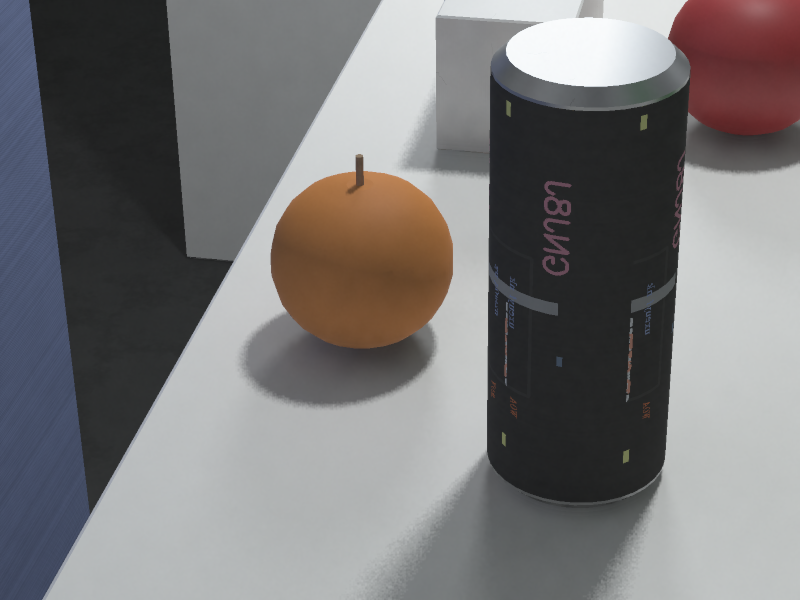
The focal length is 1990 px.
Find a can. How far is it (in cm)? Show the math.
Position in the image: (583, 256)
Opposite edges: (585, 507), (591, 18)
Span in the image = √((591 − 585)² + (507 − 18)²) = 489 px
Real span ≈ 13.9 cm
Depth = focal length × real span ÷ span in the image = 1990 × 13.9 ÷ 489 = 56.6 cm
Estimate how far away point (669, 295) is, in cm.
55.0
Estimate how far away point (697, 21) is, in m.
0.76
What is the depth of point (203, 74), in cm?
208.4
